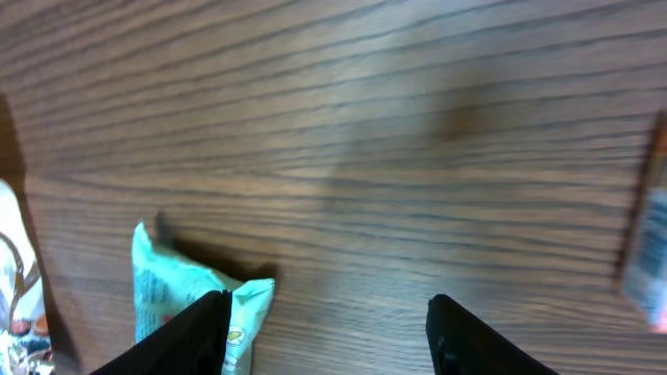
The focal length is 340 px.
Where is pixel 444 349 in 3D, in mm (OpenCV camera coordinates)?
(28, 40, 82)

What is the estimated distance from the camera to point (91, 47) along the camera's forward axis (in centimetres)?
16.8

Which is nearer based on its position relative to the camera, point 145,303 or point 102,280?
point 145,303

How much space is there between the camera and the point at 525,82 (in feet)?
0.41

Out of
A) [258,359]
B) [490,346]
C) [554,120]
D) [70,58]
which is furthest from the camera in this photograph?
[258,359]

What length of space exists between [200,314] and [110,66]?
151mm

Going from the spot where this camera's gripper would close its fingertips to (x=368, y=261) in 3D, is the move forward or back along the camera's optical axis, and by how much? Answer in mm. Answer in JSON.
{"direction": "forward", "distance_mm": 70}

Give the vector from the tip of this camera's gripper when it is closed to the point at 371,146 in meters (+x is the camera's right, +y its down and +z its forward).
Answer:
(0.018, -0.052, 0.052)

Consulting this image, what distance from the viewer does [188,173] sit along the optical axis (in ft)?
0.58

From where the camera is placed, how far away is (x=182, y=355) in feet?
0.22

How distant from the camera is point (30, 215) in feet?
0.72

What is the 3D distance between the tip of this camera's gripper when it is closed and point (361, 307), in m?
0.09

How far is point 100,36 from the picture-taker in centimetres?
16.5

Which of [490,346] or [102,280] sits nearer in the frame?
[490,346]

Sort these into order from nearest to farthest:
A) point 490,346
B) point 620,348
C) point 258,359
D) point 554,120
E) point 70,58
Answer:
point 490,346
point 554,120
point 620,348
point 70,58
point 258,359

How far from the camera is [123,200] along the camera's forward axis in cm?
19.4

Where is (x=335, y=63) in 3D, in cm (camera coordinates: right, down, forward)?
(0.2, -5.1, 14.0)

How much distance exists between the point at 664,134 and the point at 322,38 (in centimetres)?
12.9

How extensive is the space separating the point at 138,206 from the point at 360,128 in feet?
0.45

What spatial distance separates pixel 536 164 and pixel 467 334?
91 millimetres

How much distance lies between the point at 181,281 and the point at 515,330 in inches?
6.35

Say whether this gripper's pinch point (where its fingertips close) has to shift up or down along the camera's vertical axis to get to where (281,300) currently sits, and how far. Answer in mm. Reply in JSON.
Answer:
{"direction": "down", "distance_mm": 29}

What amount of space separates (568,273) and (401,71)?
0.11 m

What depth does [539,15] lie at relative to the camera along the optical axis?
0.12m

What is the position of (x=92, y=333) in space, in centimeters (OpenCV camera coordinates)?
(-17.3, 10.7, 24.2)

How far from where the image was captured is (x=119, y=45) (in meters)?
0.16

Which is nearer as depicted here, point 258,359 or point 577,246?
point 577,246
